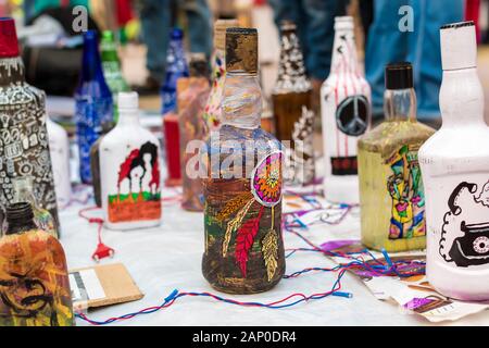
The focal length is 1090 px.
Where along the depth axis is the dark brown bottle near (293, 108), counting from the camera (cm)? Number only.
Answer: 170
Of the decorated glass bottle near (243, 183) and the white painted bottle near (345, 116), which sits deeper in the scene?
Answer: white painted bottle
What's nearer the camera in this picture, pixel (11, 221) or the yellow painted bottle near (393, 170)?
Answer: pixel (11, 221)
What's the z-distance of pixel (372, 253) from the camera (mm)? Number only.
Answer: 1342
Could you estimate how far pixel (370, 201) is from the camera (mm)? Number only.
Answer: 1352
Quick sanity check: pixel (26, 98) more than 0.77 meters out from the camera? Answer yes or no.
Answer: Yes.
